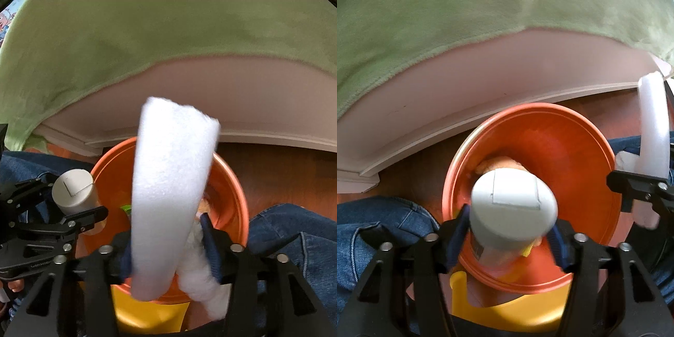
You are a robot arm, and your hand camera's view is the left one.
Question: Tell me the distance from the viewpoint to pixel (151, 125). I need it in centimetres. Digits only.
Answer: 6.8

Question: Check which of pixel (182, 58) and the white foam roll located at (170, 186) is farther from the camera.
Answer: pixel (182, 58)

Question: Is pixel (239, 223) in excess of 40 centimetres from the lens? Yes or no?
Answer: no

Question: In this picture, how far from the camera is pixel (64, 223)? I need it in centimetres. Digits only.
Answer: 11.3

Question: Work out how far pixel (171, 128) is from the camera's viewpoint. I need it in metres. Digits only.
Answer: 0.068

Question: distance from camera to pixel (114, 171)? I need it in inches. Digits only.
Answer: 9.9

